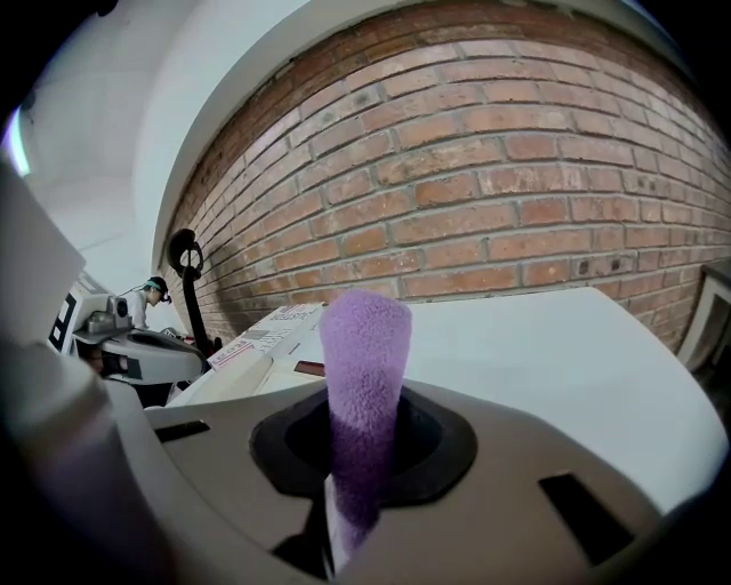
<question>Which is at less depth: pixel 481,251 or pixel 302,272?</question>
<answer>pixel 481,251</answer>
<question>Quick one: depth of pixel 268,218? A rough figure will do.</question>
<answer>17 inches</answer>
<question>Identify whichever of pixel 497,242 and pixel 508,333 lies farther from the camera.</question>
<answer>pixel 497,242</answer>
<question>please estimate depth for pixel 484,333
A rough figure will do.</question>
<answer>9 inches</answer>
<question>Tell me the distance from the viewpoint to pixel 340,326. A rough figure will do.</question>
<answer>3 inches</answer>
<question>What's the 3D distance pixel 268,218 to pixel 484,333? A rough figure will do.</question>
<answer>23 inches</answer>
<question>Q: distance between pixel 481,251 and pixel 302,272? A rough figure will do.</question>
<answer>17 inches</answer>
